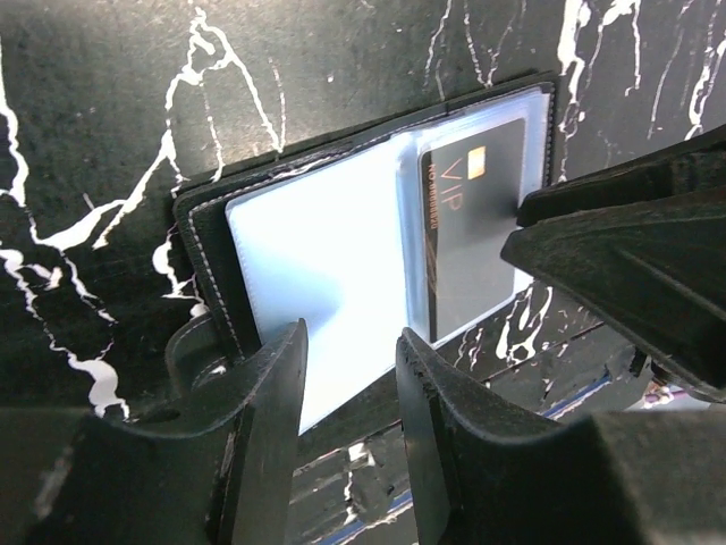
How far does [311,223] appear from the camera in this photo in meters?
0.143

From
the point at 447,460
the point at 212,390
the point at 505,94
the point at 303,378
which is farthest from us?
the point at 505,94

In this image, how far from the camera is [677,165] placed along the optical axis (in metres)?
0.152

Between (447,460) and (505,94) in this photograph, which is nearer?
(447,460)

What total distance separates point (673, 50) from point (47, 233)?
0.286m

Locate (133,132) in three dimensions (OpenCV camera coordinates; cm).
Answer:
(-5.6, -3.6, 11.2)

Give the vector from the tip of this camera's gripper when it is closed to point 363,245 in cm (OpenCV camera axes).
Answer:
(0.5, -2.9, 0.9)

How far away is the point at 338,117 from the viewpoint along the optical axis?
0.140 metres

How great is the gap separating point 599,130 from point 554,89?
0.168 feet

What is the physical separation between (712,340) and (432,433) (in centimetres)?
11.8

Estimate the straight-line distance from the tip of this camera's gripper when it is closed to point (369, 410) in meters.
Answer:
0.079

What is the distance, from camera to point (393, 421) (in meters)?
0.228

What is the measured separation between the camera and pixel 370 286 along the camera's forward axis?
16.8 centimetres

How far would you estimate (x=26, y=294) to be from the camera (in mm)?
114

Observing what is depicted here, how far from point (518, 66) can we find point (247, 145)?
11.4cm

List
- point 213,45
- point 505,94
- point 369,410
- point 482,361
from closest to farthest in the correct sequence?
1. point 213,45
2. point 505,94
3. point 369,410
4. point 482,361

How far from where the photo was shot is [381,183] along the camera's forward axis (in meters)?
0.153

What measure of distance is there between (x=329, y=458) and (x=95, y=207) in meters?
0.155

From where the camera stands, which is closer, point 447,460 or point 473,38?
point 447,460

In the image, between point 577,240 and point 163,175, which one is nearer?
point 163,175

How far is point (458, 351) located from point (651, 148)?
6.43 inches

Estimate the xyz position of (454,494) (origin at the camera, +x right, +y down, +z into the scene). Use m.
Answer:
(0.014, 0.030, 0.061)

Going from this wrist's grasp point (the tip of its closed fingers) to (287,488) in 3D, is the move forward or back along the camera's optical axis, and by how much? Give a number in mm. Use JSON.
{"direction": "back", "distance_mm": 39}

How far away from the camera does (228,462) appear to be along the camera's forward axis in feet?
0.200

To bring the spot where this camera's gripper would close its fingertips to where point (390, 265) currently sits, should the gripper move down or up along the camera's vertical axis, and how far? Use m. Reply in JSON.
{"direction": "up", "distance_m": 0.023}

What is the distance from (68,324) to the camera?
0.122 metres

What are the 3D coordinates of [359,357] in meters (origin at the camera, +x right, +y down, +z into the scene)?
(0.002, 0.033, 0.179)
